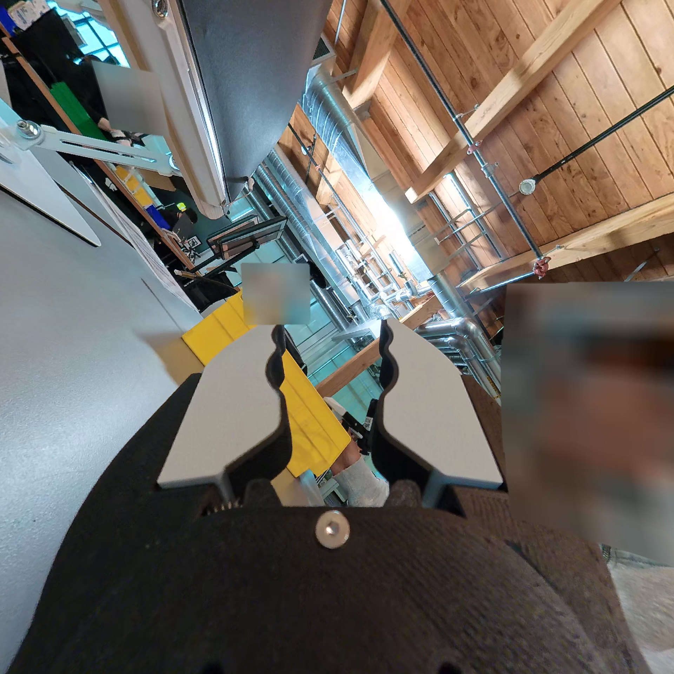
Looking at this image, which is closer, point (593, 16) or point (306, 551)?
point (306, 551)

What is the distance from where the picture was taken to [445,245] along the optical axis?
3598mm

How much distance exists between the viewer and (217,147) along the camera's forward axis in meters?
0.28

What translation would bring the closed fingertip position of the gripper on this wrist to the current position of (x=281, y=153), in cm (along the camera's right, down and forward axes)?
(-96.5, -316.2, 473.6)

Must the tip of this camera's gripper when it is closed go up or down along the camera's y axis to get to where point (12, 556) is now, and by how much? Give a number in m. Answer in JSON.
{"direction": "down", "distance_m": 0.062}

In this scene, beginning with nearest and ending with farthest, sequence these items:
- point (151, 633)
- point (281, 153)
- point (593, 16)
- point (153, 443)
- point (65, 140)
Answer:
point (151, 633)
point (153, 443)
point (65, 140)
point (593, 16)
point (281, 153)

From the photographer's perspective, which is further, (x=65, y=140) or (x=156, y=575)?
(x=65, y=140)

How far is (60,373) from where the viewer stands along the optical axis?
126 millimetres

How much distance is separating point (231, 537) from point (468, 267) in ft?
13.17

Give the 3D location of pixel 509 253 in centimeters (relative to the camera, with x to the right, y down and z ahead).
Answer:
(184.4, -88.9, 302.9)

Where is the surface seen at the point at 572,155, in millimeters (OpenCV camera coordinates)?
(1682, -1298, 2021)

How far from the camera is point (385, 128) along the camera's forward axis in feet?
10.89

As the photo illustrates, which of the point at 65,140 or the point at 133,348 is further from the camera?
the point at 65,140

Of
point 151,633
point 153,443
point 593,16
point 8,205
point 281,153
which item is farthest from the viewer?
point 281,153

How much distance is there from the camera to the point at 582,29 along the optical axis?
1.55 m

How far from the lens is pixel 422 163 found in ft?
10.51

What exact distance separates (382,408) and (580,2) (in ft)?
8.17

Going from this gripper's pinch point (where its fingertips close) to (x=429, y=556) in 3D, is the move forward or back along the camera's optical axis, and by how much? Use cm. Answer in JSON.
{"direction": "back", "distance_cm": 9.8}

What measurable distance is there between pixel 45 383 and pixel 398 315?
4.55 metres

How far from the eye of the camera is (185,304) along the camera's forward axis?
24.68 inches

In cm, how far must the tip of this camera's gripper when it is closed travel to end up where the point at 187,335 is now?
31.1

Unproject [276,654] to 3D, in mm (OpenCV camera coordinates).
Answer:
(-8, 42, 38)

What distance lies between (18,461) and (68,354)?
73mm

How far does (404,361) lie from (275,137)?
441mm

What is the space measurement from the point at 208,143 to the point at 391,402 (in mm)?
285

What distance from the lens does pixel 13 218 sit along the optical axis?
0.595ft

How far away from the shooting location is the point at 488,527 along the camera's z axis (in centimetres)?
5.4
